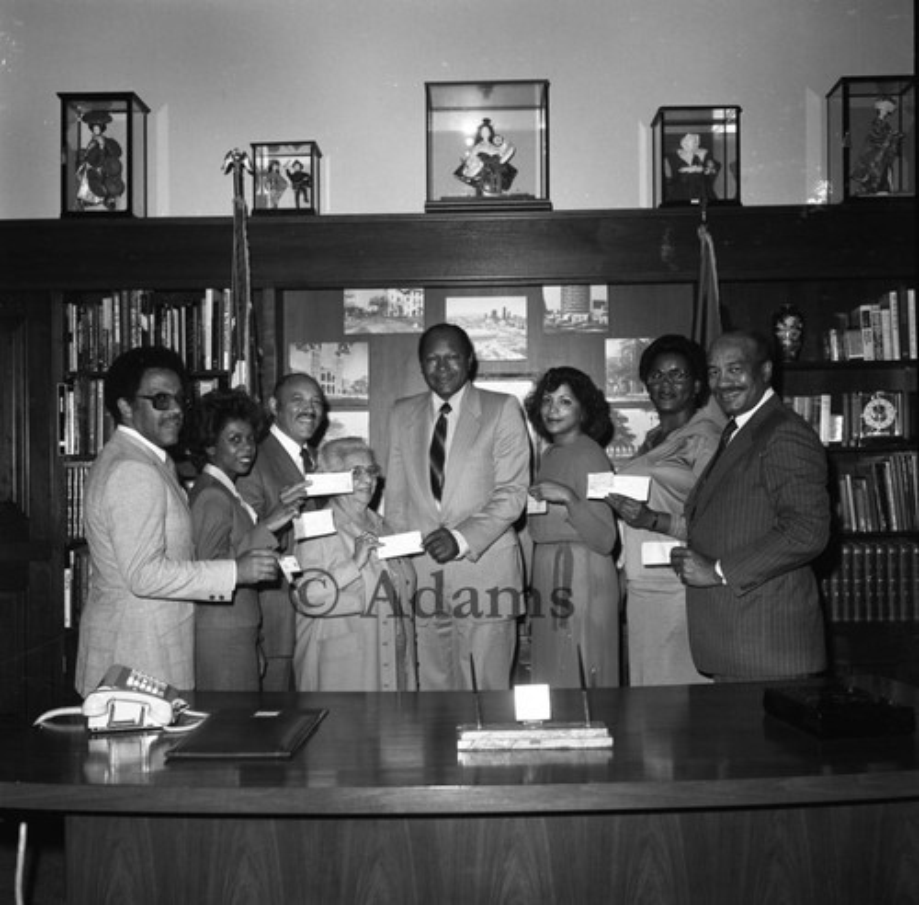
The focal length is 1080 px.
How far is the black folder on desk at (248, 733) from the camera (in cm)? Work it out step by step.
Opposite edges: (168, 758), (328, 712)
True size across the view: about 34.3 cm
Size in the image = sqrt((328 - 168)^2 + (758 - 712)^2) = 166 px
Depth = focal length * true size / size in the image = 1080 * 34.3 / 166 = 223.2 cm
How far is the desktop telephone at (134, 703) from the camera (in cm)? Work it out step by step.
Opposite edges: (81, 710), (188, 704)
True size across the view: about 23.1 cm
Size in the image = sqrt((188 - 81)^2 + (710 - 704)^2) = 107 px
Depth = focal length * true size / size in the image = 1080 * 23.1 / 107 = 233.2 cm
